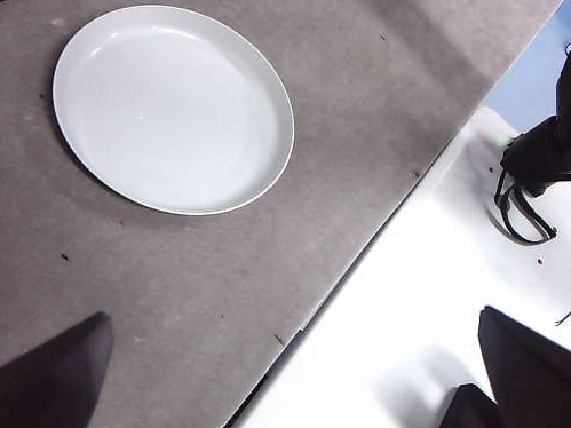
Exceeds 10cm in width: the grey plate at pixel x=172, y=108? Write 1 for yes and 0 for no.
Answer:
1
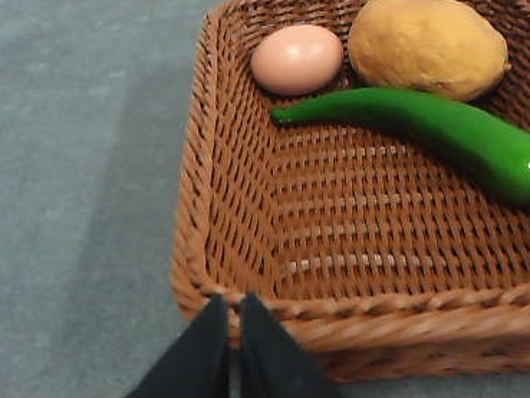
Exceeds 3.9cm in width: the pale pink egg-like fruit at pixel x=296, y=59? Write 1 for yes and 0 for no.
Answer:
1
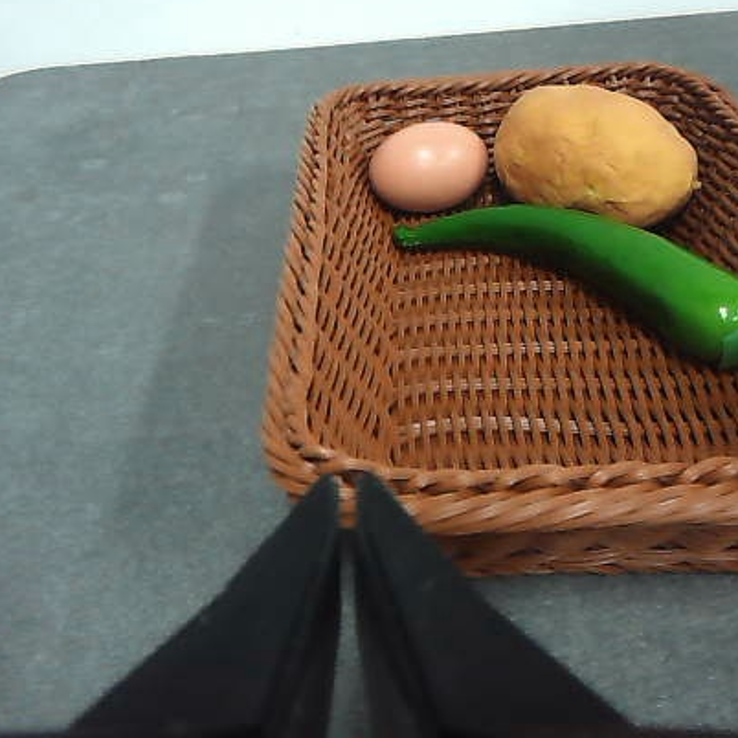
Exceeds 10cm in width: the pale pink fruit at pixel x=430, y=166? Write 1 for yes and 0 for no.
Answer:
0
